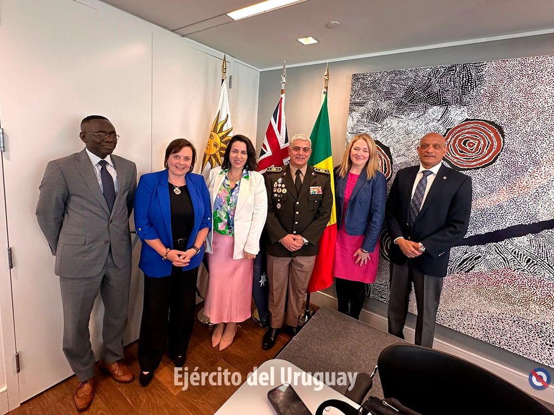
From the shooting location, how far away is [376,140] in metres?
2.60

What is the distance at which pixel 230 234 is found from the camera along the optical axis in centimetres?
225

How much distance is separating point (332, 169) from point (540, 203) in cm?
146

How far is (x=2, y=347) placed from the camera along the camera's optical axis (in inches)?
64.0

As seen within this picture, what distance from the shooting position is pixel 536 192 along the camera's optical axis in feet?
6.59

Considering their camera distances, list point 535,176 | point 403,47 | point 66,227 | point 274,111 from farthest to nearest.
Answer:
point 274,111, point 403,47, point 535,176, point 66,227

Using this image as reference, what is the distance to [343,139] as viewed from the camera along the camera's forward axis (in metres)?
2.85

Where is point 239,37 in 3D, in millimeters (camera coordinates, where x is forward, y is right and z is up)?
(2299, -315, 1400)

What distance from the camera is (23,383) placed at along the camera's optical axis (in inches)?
67.9

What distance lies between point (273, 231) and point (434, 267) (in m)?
1.21

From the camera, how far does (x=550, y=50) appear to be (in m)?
1.94

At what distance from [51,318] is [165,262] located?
79 cm

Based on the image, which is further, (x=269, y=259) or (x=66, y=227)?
(x=269, y=259)

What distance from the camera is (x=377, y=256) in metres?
2.50

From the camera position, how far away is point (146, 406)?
180cm

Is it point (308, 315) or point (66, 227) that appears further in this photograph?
point (308, 315)

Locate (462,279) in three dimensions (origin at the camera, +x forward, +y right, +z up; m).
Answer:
(2.28, 1.46, -0.57)

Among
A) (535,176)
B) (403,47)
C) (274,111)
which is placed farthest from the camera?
(274,111)

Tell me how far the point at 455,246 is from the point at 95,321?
9.20 ft

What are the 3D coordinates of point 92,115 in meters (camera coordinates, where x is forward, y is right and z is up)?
(1.79, -1.21, 0.60)

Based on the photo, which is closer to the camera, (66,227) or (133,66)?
(66,227)

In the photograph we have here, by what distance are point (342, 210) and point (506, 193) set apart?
3.79 feet

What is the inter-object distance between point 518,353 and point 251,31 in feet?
10.3
